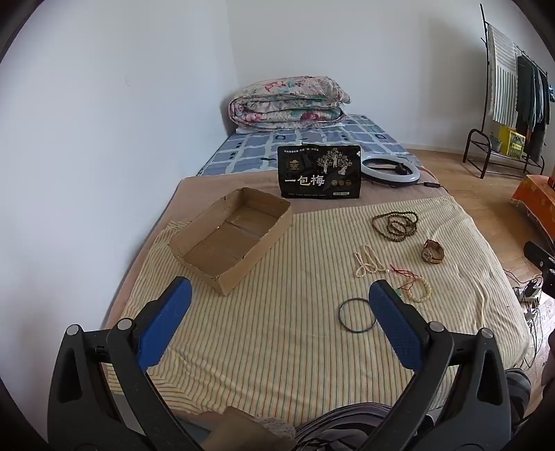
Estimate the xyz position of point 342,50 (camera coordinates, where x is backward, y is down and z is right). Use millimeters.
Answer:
(-1250, -1332, 510)

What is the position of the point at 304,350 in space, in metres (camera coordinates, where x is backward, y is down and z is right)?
(-0.294, 0.211, 0.041)

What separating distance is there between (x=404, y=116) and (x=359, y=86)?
20.10 inches

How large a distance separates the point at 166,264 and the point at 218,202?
207mm

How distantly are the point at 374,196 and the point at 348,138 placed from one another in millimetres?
590

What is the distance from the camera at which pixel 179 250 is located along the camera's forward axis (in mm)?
452

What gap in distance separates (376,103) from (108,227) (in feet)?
6.41

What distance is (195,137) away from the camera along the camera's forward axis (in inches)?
34.33

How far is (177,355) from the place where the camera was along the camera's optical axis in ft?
0.94

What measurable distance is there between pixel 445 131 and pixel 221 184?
2166 mm

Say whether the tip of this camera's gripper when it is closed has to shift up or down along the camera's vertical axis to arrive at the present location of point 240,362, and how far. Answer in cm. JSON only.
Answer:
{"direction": "down", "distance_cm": 19.7}

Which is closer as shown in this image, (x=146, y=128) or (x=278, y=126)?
(x=146, y=128)

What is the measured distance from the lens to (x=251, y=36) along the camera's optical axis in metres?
1.22

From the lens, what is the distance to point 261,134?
124.7 centimetres

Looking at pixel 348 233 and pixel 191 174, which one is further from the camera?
pixel 191 174

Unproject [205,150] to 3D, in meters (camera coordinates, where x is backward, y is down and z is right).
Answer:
(-0.986, -0.338, -0.363)

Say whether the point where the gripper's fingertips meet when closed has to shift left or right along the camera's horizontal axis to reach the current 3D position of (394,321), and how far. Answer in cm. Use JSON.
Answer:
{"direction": "right", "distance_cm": 5.1}

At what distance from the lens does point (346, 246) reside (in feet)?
1.50

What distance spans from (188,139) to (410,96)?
5.974 feet

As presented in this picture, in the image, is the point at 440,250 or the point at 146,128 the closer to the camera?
the point at 440,250

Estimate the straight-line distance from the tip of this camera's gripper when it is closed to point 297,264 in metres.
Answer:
0.31

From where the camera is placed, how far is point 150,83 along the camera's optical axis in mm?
508

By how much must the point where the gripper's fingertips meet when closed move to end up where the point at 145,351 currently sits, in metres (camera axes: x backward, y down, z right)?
(0.073, 0.015, -0.050)

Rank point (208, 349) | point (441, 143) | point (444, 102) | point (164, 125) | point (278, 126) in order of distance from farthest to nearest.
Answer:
point (441, 143) > point (444, 102) > point (278, 126) > point (164, 125) > point (208, 349)

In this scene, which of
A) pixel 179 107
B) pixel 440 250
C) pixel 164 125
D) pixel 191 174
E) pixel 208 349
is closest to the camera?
pixel 208 349

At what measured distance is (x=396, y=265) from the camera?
397 millimetres

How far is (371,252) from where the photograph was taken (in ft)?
1.42
